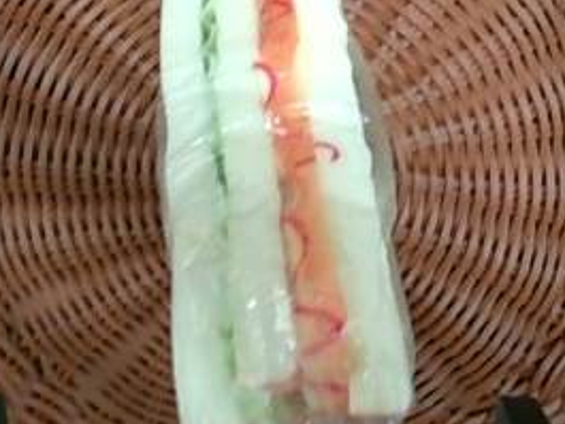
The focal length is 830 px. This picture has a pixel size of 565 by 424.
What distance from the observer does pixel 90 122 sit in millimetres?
275

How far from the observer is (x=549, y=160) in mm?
268

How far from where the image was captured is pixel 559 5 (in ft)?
0.851

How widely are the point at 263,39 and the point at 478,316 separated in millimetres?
136

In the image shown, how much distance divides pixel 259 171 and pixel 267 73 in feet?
0.083

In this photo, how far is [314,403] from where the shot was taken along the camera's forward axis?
16.9 centimetres

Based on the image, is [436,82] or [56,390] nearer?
[436,82]

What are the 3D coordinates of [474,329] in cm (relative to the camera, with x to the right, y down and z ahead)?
(6.6, 4.0, 28.3)

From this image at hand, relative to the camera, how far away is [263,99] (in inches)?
7.45

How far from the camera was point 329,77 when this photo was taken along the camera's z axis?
191mm

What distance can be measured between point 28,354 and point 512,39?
196 millimetres

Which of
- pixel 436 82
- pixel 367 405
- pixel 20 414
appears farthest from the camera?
pixel 20 414

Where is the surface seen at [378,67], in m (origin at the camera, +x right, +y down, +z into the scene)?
(0.031, -0.047, 0.264)

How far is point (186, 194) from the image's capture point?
0.608 feet

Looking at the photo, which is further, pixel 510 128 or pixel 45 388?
pixel 45 388

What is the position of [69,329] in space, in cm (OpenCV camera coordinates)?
(-7.3, 4.0, 29.1)

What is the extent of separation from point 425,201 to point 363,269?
4.06 inches

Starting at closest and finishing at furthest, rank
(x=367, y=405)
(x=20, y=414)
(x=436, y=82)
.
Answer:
(x=367, y=405), (x=436, y=82), (x=20, y=414)

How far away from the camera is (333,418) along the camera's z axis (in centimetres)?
16.9

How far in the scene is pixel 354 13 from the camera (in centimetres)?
25.9

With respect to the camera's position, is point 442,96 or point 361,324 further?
point 442,96

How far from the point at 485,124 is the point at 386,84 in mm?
35
